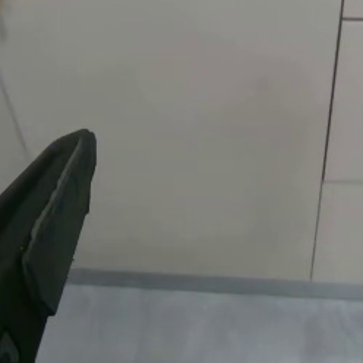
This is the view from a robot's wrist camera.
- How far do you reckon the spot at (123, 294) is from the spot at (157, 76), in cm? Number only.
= 45.0
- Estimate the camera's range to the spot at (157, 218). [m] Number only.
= 0.674
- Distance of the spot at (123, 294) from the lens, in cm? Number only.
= 85.0
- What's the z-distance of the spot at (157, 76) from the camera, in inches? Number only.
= 20.8
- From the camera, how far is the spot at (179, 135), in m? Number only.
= 0.573
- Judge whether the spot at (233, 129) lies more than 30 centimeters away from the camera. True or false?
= true
